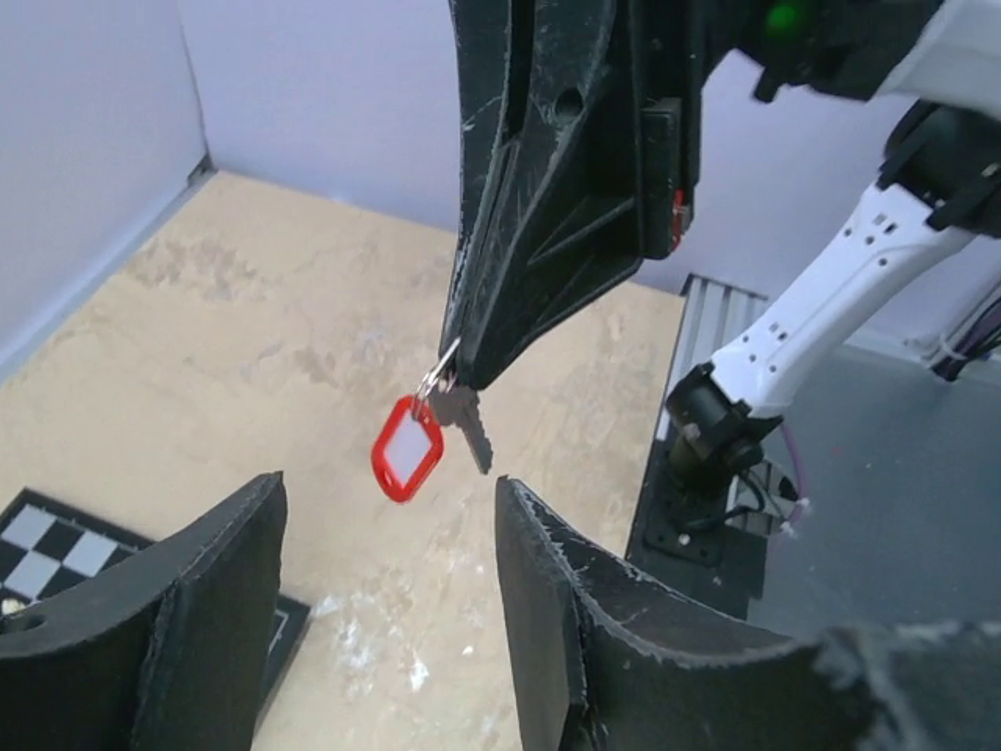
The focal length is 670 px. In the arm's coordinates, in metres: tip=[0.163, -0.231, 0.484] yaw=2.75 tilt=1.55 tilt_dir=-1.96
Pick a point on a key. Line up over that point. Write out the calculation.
Key: at (473, 431)
Where the gripper would land: below the picture
Offset right in the picture ≈ 0.024 m
Offset up in the picture ≈ 0.048 m
Picture right, in the arm's axes = (cos(yaw), sin(yaw)) = (cos(2.75), sin(2.75)) = (-0.924, 0.382)
Picture up, in the arm's axes = (-sin(yaw), cos(yaw)) = (-0.382, -0.924)
Move = offset right × picture right + offset up × picture up = 0.024 × (-0.924, 0.382) + 0.048 × (-0.382, -0.924) = (-0.041, -0.035) m
New position = tip + move = (0.163, -0.231) + (-0.041, -0.035) = (0.122, -0.266) m
Length of the move = √((-0.041)² + (-0.035)²) = 0.054 m
Lined up already (within 0.02 m)? 0.054 ≥ 0.02, so no
